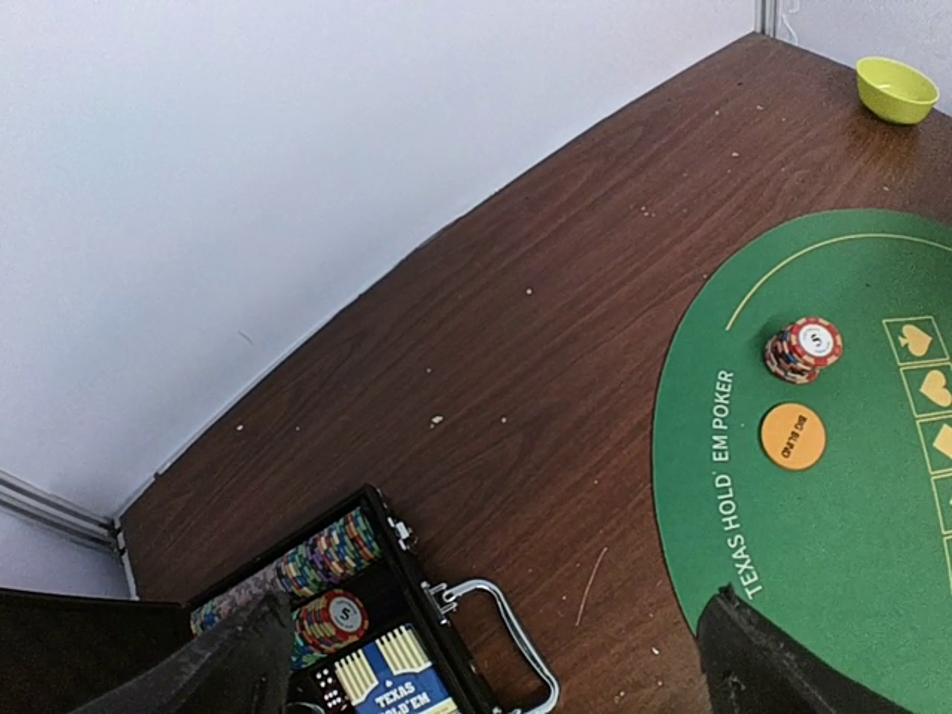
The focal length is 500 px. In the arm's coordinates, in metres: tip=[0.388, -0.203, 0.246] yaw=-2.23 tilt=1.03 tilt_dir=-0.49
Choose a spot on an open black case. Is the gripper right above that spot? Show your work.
Open black case: at (357, 625)
Spot straight below the gripper: (596, 643)
Error right in the picture ≈ -0.159 m
Error up in the picture ≈ 0.010 m
Picture right, in the arm's axes = (cos(yaw), sin(yaw)) = (cos(-2.23), sin(-2.23)) = (-0.612, -0.790)
Picture up, in the arm's axes = (-sin(yaw), cos(yaw)) = (0.790, -0.612)
Move = error right × picture right + error up × picture up = -0.159 × (-0.612, -0.790) + 0.010 × (0.790, -0.612) = (0.105, 0.119) m
Goal = tip + move = (0.388, -0.203) + (0.105, 0.119) = (0.493, -0.084) m
Length of the move = √(0.105² + 0.119²) = 0.159 m
Lined up (within 0.02 m)? 0.159 ≥ 0.02, so no
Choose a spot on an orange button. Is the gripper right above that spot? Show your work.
Orange button: at (792, 436)
Spot straight below the gripper: (596, 643)
Error right in the picture ≈ 0.150 m
Error up in the picture ≈ 0.120 m
Picture right, in the arm's axes = (cos(yaw), sin(yaw)) = (cos(-2.23), sin(-2.23)) = (-0.612, -0.790)
Picture up, in the arm's axes = (-sin(yaw), cos(yaw)) = (0.790, -0.612)
Move = error right × picture right + error up × picture up = 0.150 × (-0.612, -0.790) + 0.120 × (0.790, -0.612) = (0.003, -0.192) m
Goal = tip + move = (0.388, -0.203) + (0.003, -0.192) = (0.391, -0.395) m
Length of the move = √(0.003² + (-0.192)²) = 0.192 m
Lined up (within 0.02 m)? 0.192 ≥ 0.02, so no
